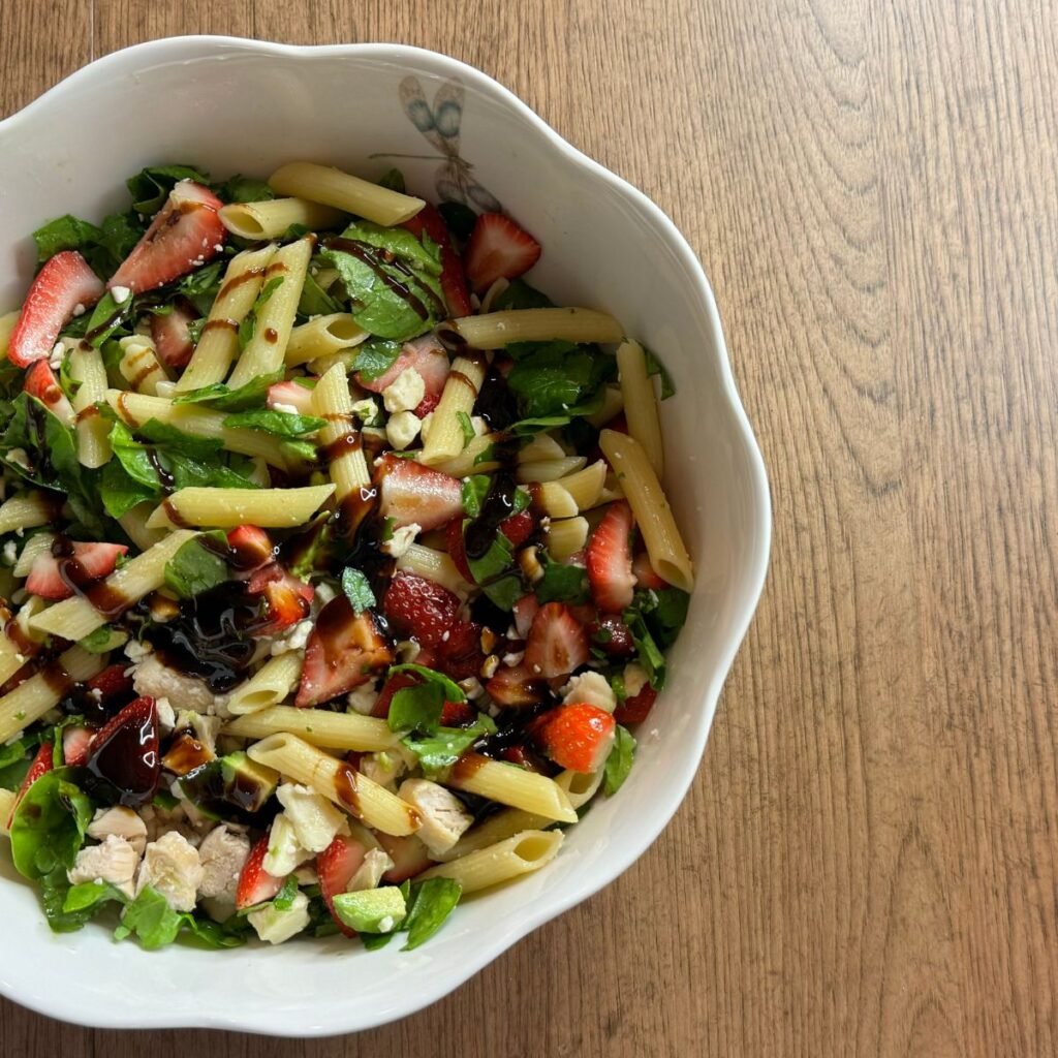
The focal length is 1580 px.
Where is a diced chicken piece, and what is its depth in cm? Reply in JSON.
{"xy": [172, 871], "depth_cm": 42.9}
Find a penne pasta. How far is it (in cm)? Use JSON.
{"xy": [240, 508], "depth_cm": 42.8}
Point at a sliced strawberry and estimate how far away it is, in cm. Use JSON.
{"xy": [52, 306], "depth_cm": 45.0}
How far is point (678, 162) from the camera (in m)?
0.496
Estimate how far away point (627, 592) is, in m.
0.443
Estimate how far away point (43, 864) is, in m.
0.434
